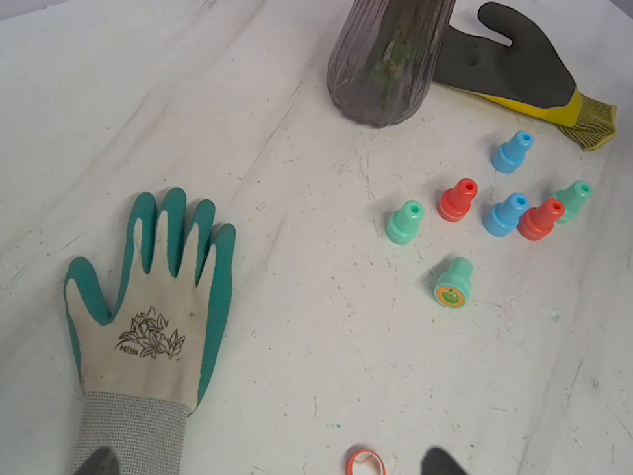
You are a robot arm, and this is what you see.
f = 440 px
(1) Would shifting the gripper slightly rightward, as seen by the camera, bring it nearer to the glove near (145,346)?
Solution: no
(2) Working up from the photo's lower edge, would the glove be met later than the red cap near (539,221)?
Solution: no
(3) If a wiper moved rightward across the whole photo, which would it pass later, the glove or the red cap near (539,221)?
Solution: the red cap
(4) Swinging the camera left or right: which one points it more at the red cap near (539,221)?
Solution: right
